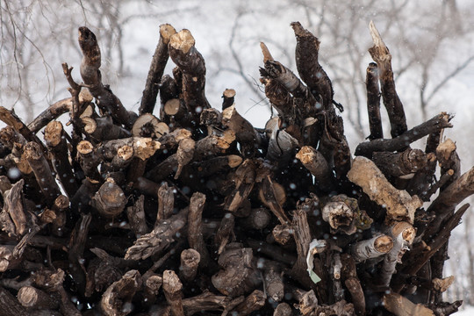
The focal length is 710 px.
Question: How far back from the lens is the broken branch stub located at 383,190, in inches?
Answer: 93.0 inches

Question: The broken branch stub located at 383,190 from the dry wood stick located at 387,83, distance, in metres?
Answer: 0.449 metres

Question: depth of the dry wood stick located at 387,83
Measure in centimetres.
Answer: 259.2 centimetres

